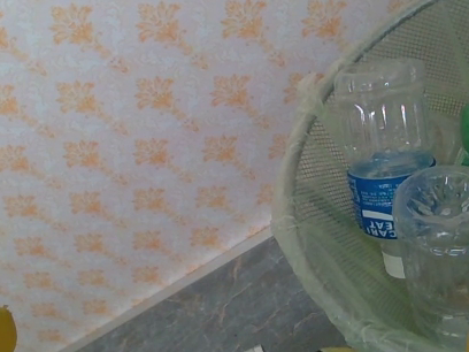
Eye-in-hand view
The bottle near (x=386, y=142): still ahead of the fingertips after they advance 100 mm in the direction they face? Yes
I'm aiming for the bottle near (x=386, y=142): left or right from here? Right
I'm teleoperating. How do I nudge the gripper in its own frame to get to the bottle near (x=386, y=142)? Right by 112 mm / down by 66 mm / forward by 251 mm
